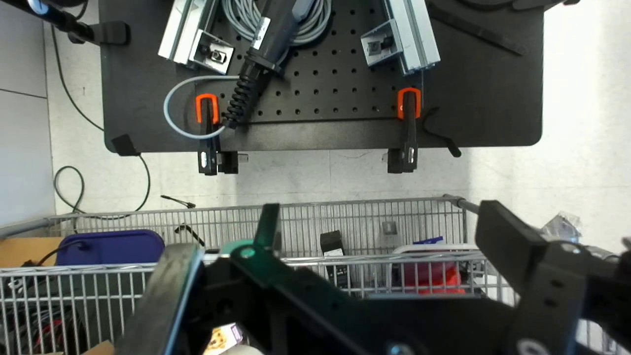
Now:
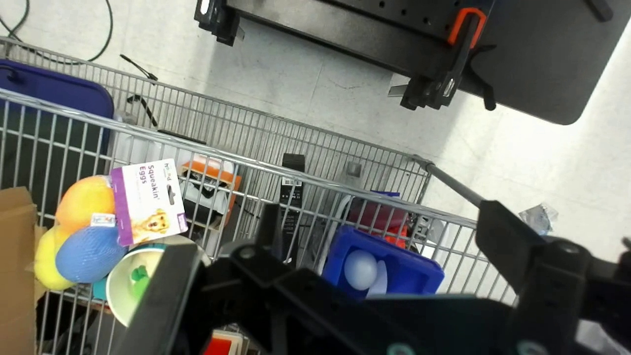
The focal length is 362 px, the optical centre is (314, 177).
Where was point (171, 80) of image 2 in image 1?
[207, 202]
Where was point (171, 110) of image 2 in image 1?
[212, 228]
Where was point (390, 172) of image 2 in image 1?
[425, 219]
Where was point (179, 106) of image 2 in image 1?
[218, 223]
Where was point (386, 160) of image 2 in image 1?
[417, 210]
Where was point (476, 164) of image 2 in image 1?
[508, 183]
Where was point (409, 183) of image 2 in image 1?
[448, 223]
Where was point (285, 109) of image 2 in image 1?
[309, 194]
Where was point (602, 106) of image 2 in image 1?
[608, 89]
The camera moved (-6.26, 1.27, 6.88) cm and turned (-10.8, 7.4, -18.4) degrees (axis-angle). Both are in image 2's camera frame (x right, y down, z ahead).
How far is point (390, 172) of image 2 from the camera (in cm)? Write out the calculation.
Same point in image 1: (425, 219)
Lens distortion: small
Corrected for the turn = (425, 219) rotated by (10.8, -7.4, 18.4) degrees = (368, 176)
Disparity in x = 368 - 390 = -22 px
Pixels from centre = 368 - 314 = 54 px
Depth = (focal length * move right - pixels from centre * move ahead) / disparity = (362 * (-6.26) - 54 * 6.88) / (-22) = (-2266.12 - 371.52) / (-22) = -2637.64 / (-22) = 119.9 cm
